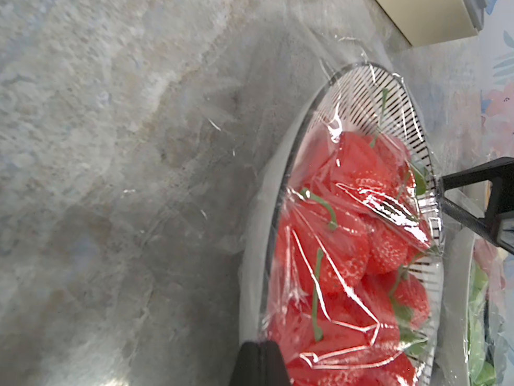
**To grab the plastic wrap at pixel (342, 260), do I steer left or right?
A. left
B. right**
B

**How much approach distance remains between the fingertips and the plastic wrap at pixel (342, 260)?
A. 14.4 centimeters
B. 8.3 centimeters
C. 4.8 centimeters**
C

